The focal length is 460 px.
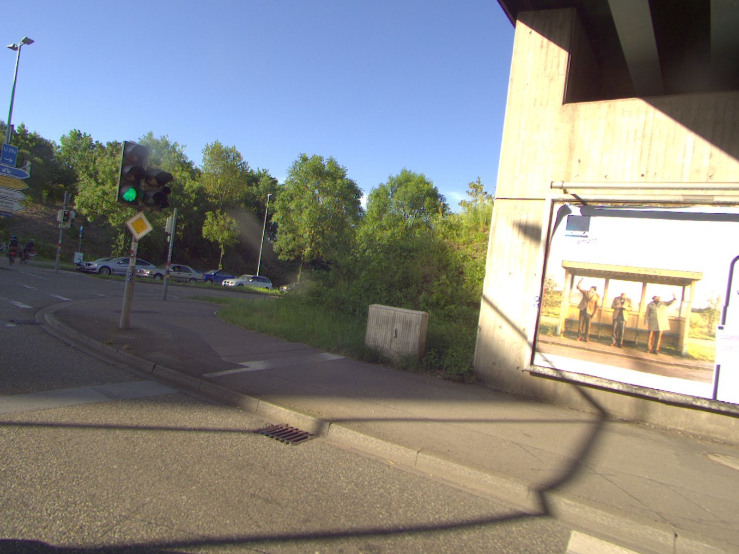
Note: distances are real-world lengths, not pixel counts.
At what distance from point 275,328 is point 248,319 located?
1503mm

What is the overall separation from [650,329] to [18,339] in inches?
376

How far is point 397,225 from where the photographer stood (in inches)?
1233

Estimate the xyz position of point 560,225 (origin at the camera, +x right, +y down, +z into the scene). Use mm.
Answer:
(2968, -773, 7225)

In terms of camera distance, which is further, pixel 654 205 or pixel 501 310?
pixel 501 310

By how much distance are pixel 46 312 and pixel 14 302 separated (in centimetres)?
158

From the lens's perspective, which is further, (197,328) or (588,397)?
(197,328)

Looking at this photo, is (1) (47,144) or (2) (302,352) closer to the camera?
(2) (302,352)

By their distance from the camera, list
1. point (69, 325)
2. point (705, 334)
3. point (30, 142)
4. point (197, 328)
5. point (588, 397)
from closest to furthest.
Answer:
point (705, 334)
point (588, 397)
point (69, 325)
point (197, 328)
point (30, 142)

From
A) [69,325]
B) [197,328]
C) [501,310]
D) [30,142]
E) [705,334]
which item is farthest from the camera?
[30,142]

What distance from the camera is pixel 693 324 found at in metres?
6.32

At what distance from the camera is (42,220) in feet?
149

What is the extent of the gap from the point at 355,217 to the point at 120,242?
101 ft

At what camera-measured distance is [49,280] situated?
18.6 meters

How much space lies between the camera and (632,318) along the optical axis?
262 inches

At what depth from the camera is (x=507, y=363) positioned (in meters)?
7.53

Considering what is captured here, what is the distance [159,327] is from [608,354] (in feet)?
27.8

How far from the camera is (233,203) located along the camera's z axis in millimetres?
57078

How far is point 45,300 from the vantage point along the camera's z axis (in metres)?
12.5

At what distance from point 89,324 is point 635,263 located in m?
9.54

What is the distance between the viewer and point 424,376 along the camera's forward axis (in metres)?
7.72

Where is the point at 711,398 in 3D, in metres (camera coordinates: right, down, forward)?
(4.53, 1.55, 6.17)

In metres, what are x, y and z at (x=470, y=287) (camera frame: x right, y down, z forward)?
(2.45, 0.24, 11.18)
